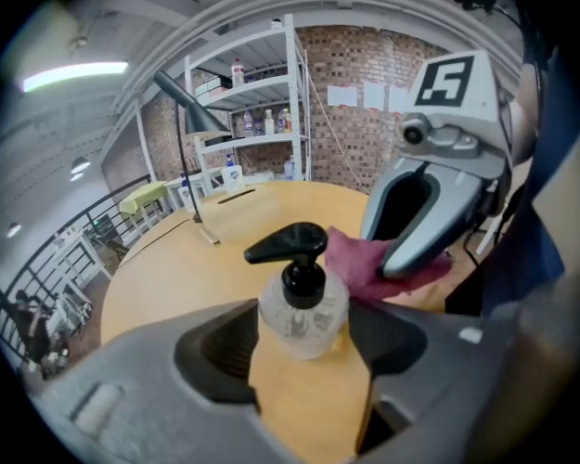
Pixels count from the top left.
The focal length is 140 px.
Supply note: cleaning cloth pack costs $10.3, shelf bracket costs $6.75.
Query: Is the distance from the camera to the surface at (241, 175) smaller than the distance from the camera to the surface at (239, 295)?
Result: No.
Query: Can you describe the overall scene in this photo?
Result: A wide-angle view shows a gripper holding a clear bottle with a black pump top over a round-edged wooden table, while a second gripper holds a reddish-pink cloth beside it. A dark desk lamp stands on the table. Behind it are white shelves with bottles, a brick wall and a black railing.
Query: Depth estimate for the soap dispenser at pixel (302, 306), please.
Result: 7.4 cm.
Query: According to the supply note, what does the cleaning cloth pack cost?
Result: $10.3
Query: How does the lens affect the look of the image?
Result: It gives a strong fisheye distortion, with curved lines and dark corners.
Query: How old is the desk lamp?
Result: The photo can't show that.
